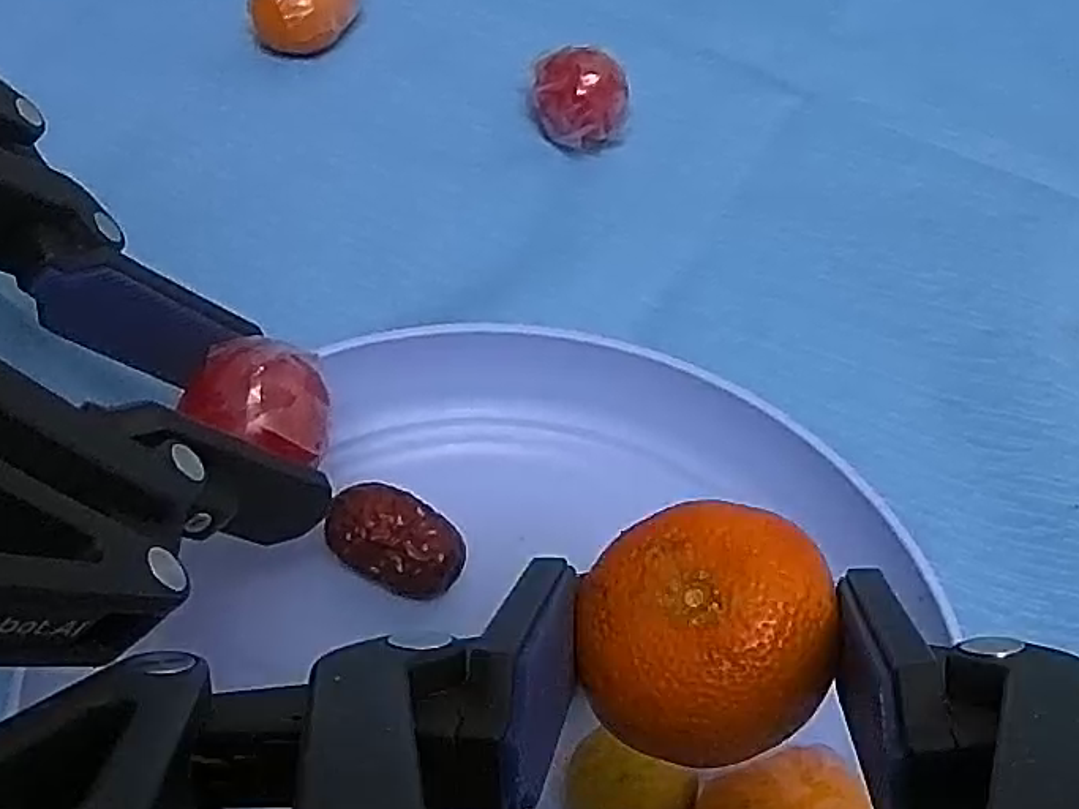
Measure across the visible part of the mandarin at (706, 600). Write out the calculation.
Actual size ≈ 3.2 cm
Opposite edges: (706, 501), (706, 767)
Apparent size = 767 - 501 = 266 px
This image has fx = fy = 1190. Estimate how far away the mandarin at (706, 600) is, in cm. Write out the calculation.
Distance = focal length × actual size / apparent size = 1190 × 3.2 / 266 = 14.3 cm
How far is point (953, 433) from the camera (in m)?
0.321
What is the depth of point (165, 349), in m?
0.211
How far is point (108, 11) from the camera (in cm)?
40.7
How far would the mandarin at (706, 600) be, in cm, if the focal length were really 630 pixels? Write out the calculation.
Distance = focal length × actual size / apparent size = 630 × 3.2 / 266 = 7.6 cm
